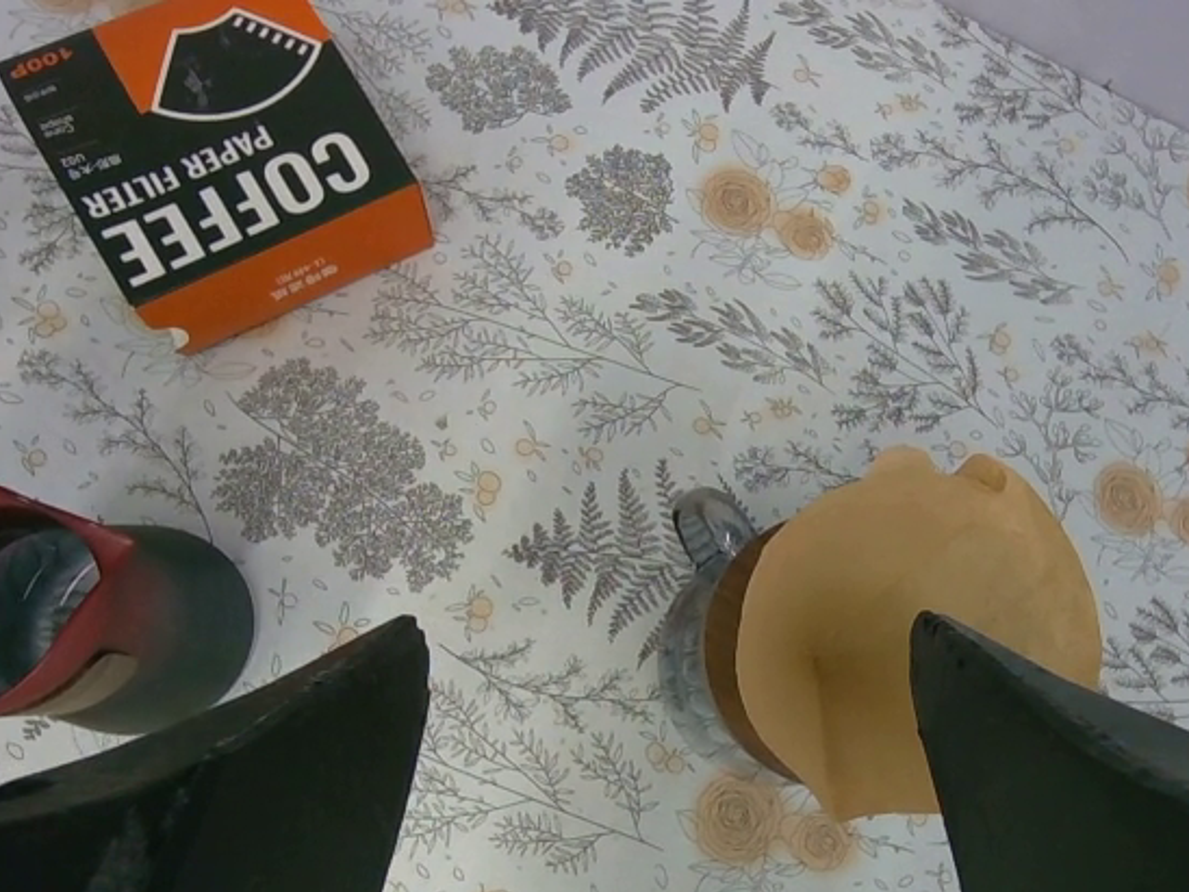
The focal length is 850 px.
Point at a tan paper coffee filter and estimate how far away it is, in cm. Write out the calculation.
Location: (910, 541)
Endpoints: (766, 741), (1053, 516)
Size in the image = √((1053 - 766)² + (741 - 516)²) = 365 px
Real size ≈ 10.7 cm
Depth = focal length · real size / size in the image = 850 · 10.7 / 365 = 24.9 cm
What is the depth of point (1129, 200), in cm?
48.8
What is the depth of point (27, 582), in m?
0.318
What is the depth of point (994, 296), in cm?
46.4
